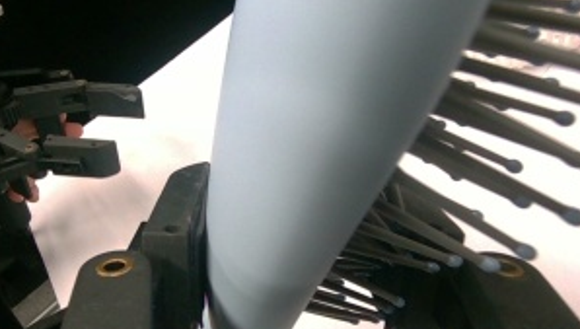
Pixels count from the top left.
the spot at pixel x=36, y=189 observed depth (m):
0.279
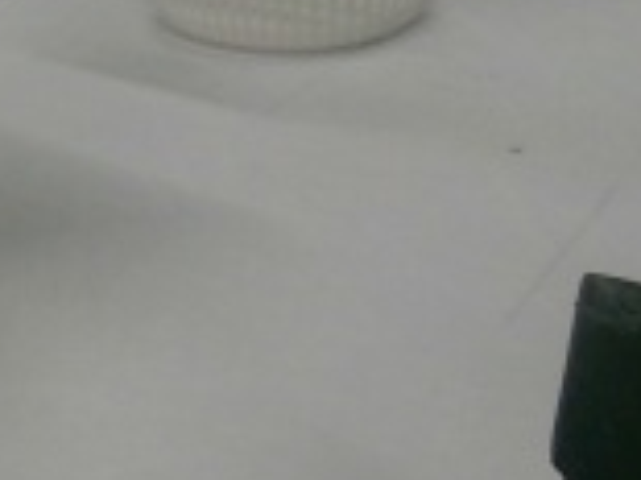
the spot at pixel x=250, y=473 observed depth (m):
0.184
